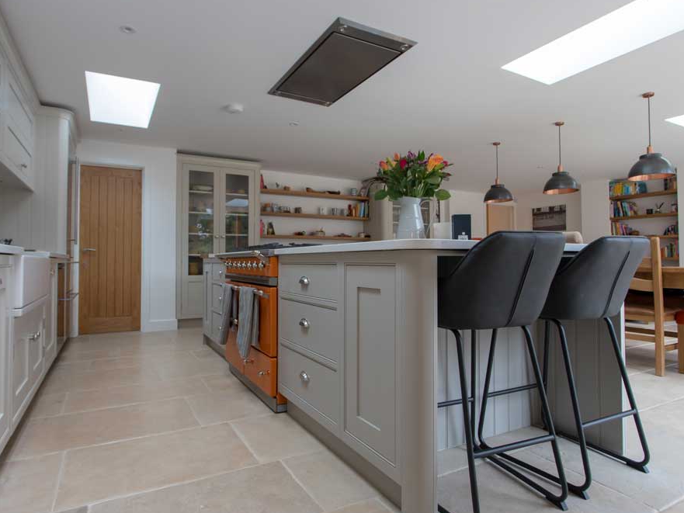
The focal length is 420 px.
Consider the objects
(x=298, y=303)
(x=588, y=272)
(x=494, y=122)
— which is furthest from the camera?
(x=494, y=122)

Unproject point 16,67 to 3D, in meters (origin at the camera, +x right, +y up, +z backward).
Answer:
(-2.30, 1.34, -2.97)

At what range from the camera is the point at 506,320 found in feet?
4.21

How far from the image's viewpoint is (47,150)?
3902 mm

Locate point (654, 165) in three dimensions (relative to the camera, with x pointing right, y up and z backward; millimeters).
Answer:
(2758, 801, -3619)

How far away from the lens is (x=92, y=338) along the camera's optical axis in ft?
15.1

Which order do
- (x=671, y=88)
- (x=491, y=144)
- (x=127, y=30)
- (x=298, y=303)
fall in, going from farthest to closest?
(x=491, y=144)
(x=671, y=88)
(x=127, y=30)
(x=298, y=303)

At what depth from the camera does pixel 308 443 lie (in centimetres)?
184

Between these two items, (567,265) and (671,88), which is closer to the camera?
(567,265)

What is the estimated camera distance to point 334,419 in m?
1.65

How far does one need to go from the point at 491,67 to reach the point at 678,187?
5.39 m

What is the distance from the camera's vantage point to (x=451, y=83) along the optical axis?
133 inches

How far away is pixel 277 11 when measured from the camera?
243 centimetres

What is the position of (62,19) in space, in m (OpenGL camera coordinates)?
(-1.68, 1.42, -2.51)

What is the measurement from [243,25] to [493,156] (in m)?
4.09

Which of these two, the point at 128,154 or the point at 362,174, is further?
the point at 362,174

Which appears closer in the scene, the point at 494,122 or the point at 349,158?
the point at 494,122

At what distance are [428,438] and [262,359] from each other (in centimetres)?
129

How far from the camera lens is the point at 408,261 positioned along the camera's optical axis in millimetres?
1233

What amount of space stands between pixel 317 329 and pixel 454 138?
383 cm

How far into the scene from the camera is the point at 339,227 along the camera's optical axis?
7284 millimetres

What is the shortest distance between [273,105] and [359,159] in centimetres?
219

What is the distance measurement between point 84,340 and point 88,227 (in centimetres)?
133
